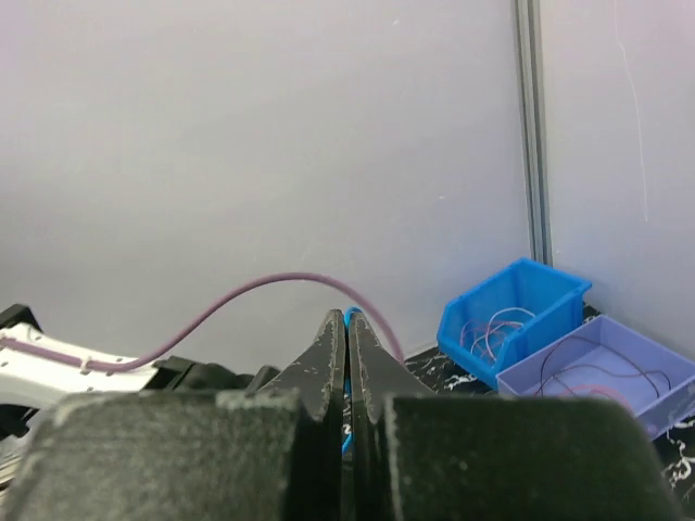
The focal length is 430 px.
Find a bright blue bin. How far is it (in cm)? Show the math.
Position in the image: (515, 288)
Edge pixels: (454, 359), (567, 273)
Span in pixels = sqrt((567 - 454)**2 + (359 - 273)**2) = 142 px
Actual span ~ 25.7 cm
Distance = focal length * actual span / span in pixels = 430 * 25.7 / 142 = 77.8 cm
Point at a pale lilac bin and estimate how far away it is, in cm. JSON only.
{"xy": [659, 413], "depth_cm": 56.2}
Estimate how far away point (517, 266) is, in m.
0.835
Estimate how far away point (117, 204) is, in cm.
65.0
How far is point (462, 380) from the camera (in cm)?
76.7
